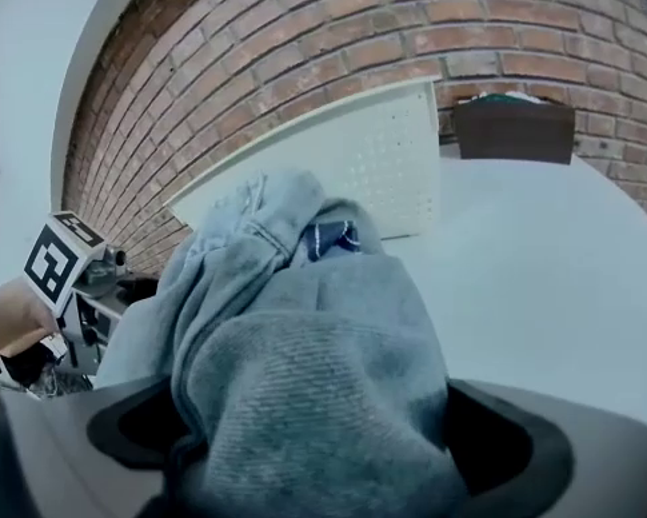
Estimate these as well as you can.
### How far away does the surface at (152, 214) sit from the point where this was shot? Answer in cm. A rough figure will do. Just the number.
72

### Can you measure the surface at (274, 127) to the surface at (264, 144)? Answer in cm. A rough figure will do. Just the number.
36

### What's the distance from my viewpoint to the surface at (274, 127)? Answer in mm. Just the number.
441

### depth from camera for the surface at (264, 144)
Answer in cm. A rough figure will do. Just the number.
16

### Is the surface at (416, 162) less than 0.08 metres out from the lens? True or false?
false

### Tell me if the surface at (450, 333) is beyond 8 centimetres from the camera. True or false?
true

